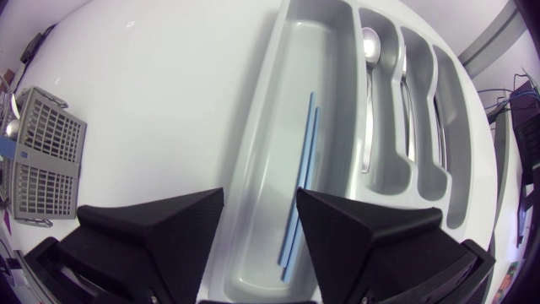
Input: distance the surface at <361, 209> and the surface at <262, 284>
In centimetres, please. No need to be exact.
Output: 14
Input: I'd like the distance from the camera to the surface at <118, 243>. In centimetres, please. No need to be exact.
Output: 4
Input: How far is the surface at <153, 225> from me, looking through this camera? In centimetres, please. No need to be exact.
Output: 4
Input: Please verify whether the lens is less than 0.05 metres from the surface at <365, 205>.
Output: No
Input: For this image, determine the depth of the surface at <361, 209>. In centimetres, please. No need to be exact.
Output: 7
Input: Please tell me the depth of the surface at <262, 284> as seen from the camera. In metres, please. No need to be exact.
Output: 0.15
